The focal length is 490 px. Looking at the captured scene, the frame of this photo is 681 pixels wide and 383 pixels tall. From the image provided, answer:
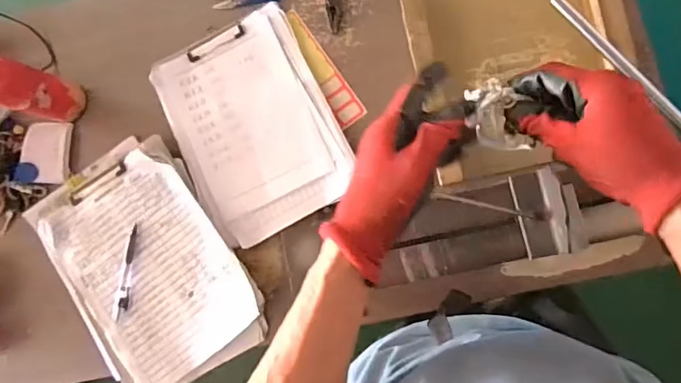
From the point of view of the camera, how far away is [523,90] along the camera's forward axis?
1.217 ft

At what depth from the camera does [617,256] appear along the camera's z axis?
0.62m

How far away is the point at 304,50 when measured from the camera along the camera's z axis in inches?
28.02

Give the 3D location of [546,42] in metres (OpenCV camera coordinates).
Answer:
(0.287, -0.207, 0.656)

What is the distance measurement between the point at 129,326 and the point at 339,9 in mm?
541

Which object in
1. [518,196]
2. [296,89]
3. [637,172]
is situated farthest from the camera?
[296,89]

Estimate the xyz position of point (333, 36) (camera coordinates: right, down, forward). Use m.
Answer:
(-0.009, -0.228, 0.713)

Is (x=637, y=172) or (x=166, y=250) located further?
(x=166, y=250)

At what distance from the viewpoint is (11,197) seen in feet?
2.59

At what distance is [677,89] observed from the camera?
1331 millimetres

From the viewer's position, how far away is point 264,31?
28.33 inches

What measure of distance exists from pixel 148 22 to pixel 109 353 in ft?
1.89

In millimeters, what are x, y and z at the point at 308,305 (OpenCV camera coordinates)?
(-22, 83, 365)

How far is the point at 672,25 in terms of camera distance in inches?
52.06

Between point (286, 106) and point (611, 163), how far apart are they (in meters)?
0.47

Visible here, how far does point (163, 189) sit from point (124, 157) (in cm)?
8.8

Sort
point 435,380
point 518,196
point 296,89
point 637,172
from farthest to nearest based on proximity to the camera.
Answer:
point 296,89
point 518,196
point 435,380
point 637,172

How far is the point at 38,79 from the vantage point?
692 mm

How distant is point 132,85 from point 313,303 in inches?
29.15

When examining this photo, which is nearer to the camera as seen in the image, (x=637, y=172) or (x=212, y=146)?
(x=637, y=172)

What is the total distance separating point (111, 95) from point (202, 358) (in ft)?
1.70

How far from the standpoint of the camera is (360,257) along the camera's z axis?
359 millimetres

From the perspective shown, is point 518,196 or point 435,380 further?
point 518,196
